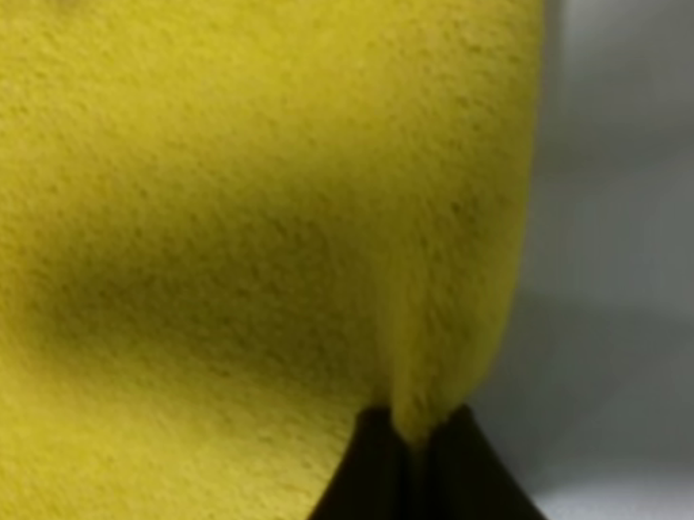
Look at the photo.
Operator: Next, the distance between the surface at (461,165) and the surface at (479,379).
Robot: 3.0 centimetres.
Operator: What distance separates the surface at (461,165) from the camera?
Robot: 11.0 centimetres.
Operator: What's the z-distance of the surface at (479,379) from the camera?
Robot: 11.3 centimetres.
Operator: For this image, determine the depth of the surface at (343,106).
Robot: 11.3 centimetres.
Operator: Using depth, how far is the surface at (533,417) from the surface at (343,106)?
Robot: 5.1 centimetres.
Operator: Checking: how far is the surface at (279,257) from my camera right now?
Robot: 11.7 centimetres.
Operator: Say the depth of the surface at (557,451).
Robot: 11.4 centimetres.
